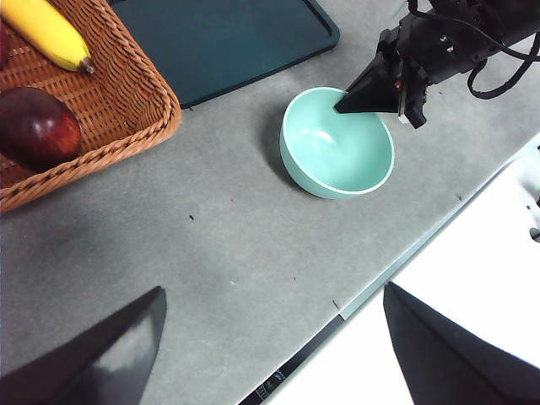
**Would a small rightward step of the gripper, as seen by the wrist camera, shrink its side-to-side gap to the banana? Answer in JSON.**
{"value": "no"}

**From the camera's view, if the gripper moved a little leftward, would the space between it and the banana get larger or smaller? Answer in JSON.**
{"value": "smaller"}

